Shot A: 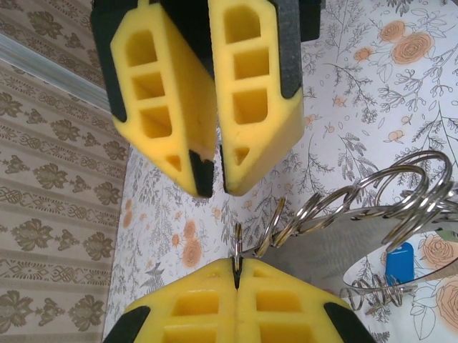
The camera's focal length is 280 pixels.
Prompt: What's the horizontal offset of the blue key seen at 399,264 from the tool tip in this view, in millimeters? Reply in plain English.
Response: That's 146 millimetres right.

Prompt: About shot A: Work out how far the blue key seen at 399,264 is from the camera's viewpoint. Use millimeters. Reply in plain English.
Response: About 243 millimetres.

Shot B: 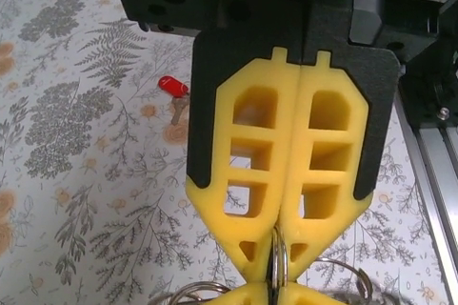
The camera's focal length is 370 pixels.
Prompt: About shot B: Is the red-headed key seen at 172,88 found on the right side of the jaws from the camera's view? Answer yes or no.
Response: No

